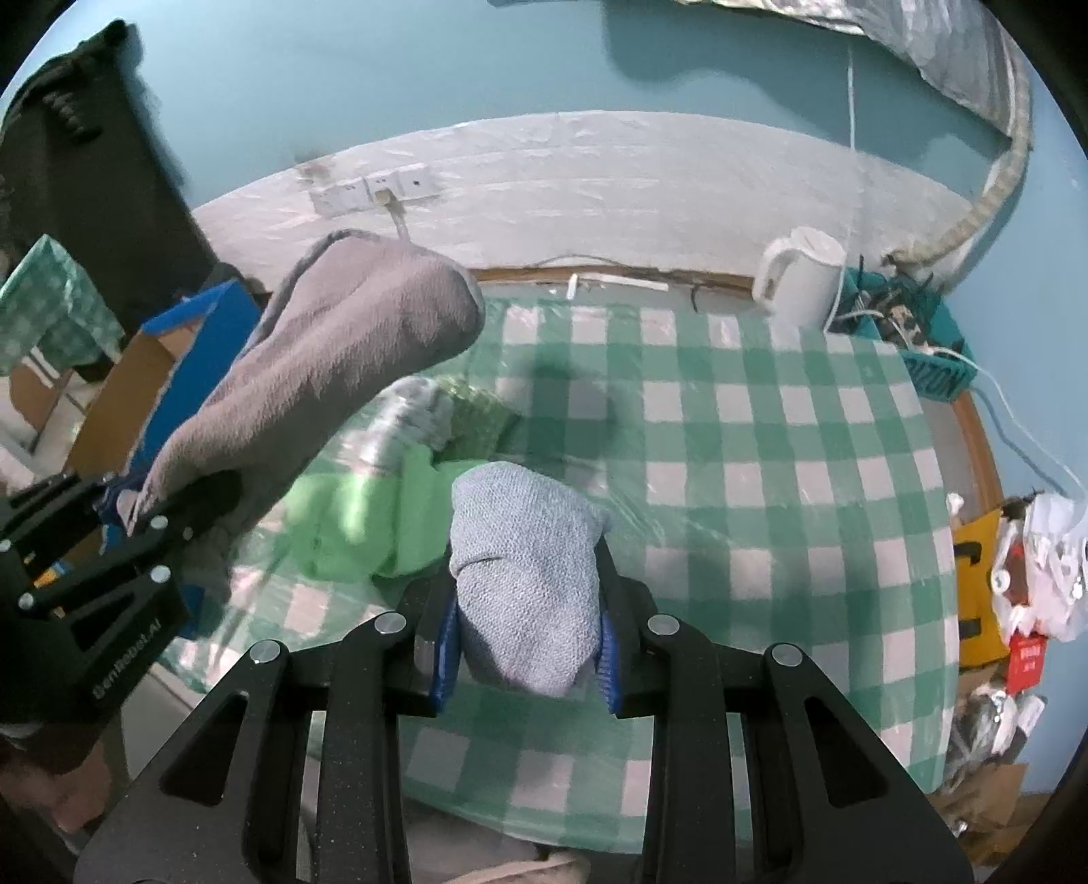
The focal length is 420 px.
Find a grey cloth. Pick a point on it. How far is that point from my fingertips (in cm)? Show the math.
Where the fingertips would meet: at (528, 556), depth ~ 12.9 cm
Grey cloth: at (523, 535), depth ~ 9.6 cm
Forward = object depth - fingertip depth = 9.6 - 12.9 = -3.3 cm
Right of the fingertips ~ -0.1 cm
Down from the fingertips ~ -1.5 cm
Distance = sqrt(forward**2 + right**2 + down**2) = sqrt((-3.3)**2 + (-0.1)**2 + (-1.5)**2) = 3.6 cm
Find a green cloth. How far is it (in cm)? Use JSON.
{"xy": [353, 526], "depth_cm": 25.4}
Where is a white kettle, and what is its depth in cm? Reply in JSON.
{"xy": [795, 287], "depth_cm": 63.4}
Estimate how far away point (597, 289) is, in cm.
92.5
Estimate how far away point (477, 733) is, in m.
0.201
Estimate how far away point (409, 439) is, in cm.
27.1
